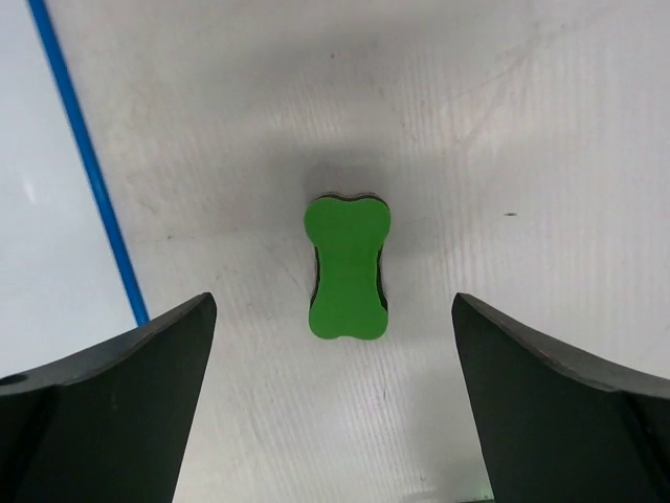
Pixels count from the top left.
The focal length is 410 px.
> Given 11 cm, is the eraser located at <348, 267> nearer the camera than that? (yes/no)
no
